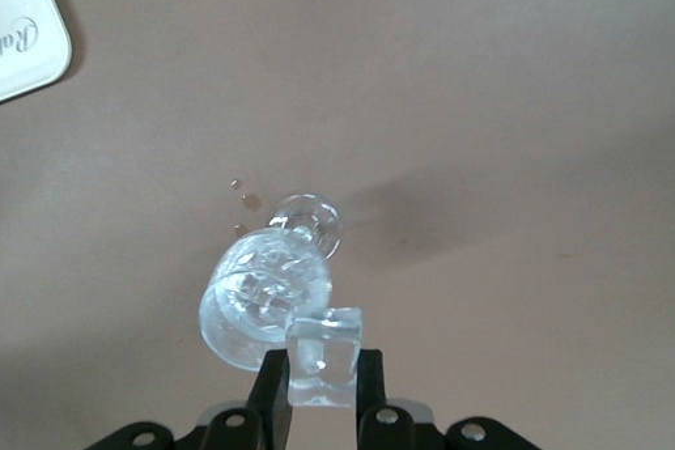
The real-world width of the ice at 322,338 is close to 2.1 centimeters.
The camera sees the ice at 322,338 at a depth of 15.7 centimeters.
